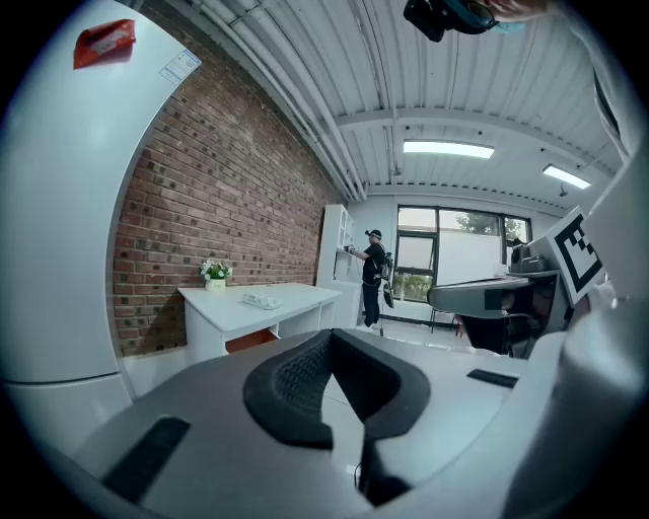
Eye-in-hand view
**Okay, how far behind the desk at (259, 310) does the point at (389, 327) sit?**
My estimate is 1.88 m.

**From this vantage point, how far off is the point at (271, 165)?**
1.26 m, roughly.

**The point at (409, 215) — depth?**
It's roughly 3.24 m from the lens.

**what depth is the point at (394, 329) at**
Somewhere near 2.44 m.

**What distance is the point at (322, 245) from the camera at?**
Around 2.24 m.

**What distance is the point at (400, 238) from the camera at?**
I'd say 3.31 m.

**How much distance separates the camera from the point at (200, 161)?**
Approximately 0.70 m.

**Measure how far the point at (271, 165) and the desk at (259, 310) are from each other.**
That's roughly 1.28 m.

